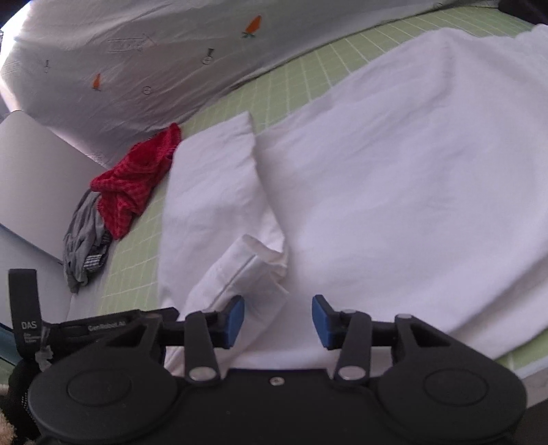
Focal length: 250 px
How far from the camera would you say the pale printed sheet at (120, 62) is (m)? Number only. 0.453
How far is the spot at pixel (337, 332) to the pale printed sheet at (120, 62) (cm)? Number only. 75.9
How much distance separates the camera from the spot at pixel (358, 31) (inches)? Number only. 16.4
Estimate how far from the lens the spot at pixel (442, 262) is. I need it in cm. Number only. 14.8
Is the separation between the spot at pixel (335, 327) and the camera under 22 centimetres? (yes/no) Yes.
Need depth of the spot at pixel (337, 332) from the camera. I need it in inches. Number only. 3.5
